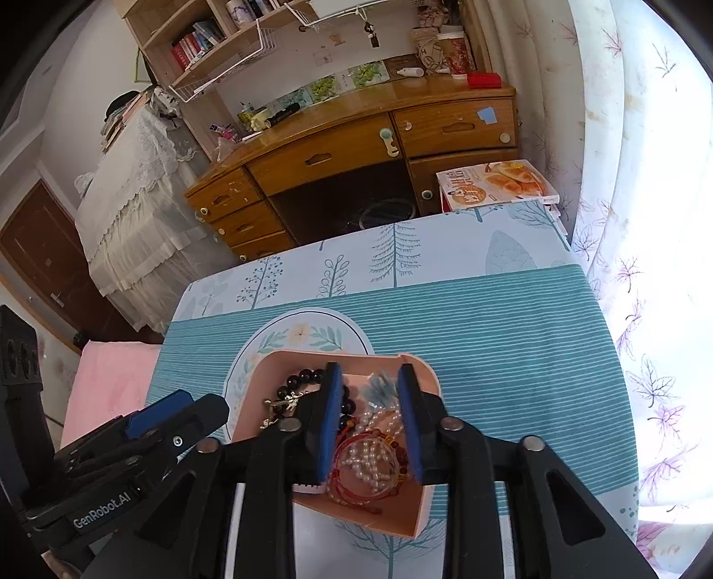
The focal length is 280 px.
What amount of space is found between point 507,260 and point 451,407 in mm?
169

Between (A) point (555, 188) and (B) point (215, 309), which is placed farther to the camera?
(A) point (555, 188)

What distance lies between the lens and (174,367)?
364mm

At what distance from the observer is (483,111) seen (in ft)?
1.73

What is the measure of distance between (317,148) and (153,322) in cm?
165.9

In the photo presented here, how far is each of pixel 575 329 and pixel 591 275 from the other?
0.31 metres

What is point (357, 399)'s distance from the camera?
0.778 feet

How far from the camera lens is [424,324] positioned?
0.866 ft

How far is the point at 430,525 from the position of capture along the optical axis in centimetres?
15.7

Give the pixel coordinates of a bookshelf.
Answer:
[196, 45]

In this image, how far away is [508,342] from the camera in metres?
0.22

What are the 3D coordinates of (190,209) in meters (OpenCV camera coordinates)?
(-0.787, -0.429, 0.968)

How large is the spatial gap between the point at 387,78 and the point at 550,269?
44.27 inches

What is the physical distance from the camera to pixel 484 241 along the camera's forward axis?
0.30 m

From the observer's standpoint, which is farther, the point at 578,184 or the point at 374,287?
the point at 578,184

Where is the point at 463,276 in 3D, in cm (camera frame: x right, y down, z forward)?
(10.1, -3.2, 27.9)

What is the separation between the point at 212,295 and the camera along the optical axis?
431 mm

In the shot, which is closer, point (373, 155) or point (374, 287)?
point (374, 287)
